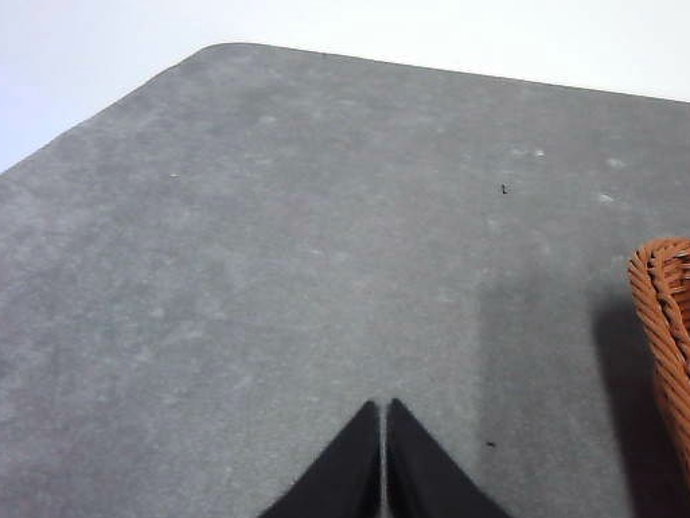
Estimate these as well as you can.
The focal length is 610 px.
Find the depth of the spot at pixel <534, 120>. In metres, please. 0.599 metres
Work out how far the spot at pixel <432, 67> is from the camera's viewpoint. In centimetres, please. 72.4 centimetres
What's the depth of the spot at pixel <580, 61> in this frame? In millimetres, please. 677 millimetres
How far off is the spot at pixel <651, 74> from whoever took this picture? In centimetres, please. 66.7 centimetres
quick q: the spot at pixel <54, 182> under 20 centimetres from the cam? No
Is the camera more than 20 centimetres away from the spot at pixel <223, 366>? Yes
